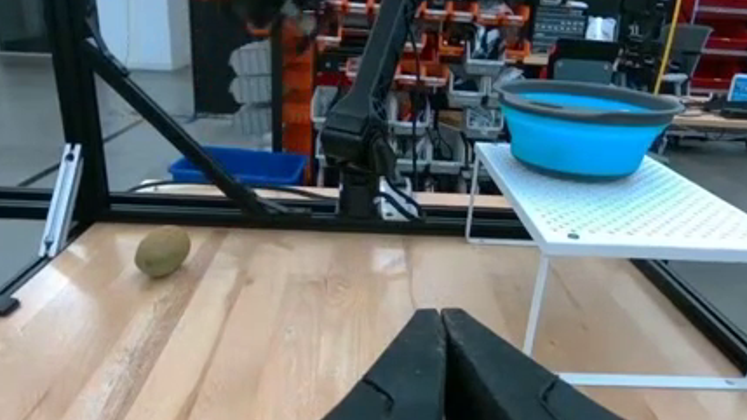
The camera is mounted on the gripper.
- Is the kiwi at pixel <164, 246> narrower than 0.085 meters or not? Yes or no?
- yes
- Given that the kiwi at pixel <164, 246> won't move, must the white perforated stand at pixel <648, 216> go left or right to reach it?
- left
